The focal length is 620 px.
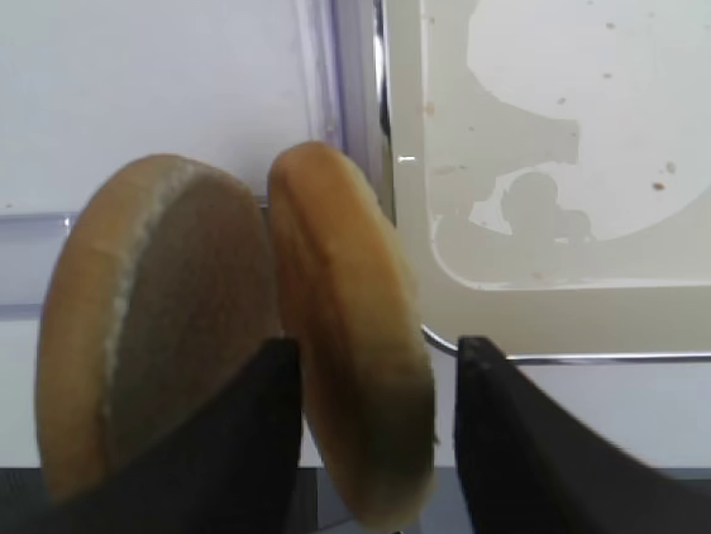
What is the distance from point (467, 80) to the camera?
0.542ft

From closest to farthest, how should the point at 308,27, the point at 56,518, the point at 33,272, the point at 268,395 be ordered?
the point at 56,518 < the point at 268,395 < the point at 308,27 < the point at 33,272

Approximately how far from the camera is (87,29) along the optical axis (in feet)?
0.56

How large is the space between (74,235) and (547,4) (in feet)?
0.41

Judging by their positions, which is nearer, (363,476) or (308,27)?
(363,476)

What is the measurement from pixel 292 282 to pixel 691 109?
116 millimetres

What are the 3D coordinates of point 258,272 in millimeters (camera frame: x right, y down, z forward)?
(-26, 1, 169)

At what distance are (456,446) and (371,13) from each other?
11.0 cm

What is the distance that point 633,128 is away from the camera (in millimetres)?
167

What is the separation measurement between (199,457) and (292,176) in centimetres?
6.8

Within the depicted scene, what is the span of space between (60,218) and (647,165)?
17.4 centimetres

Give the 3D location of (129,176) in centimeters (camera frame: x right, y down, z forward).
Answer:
(-4.4, -1.8, 12.1)

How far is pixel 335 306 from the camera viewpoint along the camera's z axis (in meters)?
0.11

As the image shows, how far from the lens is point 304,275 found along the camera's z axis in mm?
132

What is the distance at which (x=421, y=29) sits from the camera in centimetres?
16.1

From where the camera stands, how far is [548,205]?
17.8cm

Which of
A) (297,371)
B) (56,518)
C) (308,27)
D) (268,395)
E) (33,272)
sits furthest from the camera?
(33,272)

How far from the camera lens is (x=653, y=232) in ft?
0.59

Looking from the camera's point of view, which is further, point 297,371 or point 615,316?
point 615,316

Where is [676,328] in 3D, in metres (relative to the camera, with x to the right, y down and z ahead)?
(0.091, 0.017, 0.175)

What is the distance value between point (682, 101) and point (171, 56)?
139 millimetres

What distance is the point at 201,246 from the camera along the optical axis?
0.447ft

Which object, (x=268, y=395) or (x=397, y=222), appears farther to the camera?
(x=397, y=222)
